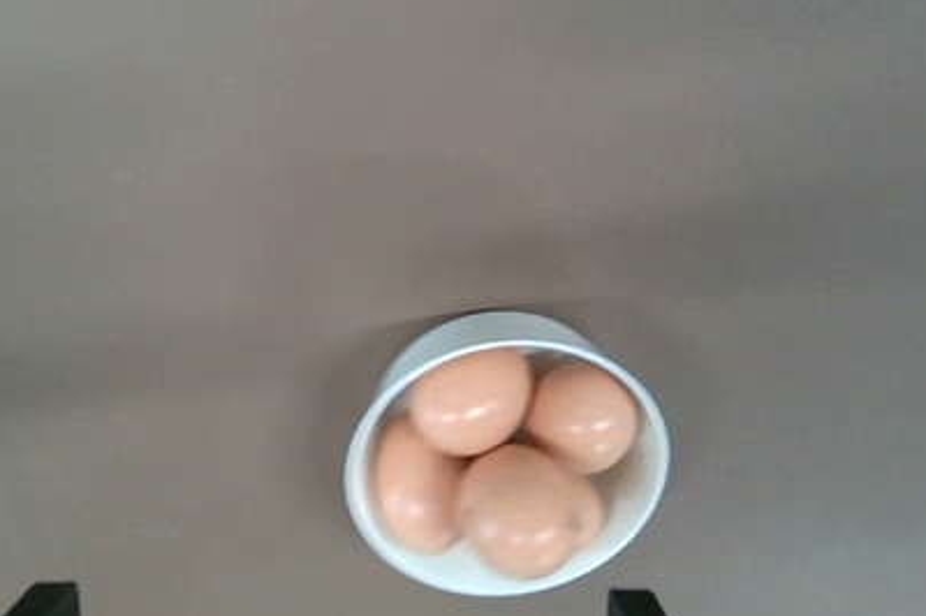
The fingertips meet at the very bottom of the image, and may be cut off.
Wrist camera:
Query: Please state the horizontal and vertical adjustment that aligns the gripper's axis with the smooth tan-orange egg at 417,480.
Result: Right by 0.6 inches, then down by 1.3 inches.
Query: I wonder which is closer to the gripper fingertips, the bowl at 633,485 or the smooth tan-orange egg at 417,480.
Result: The smooth tan-orange egg.
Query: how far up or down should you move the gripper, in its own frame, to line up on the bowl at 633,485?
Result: Down by 1.6 inches.
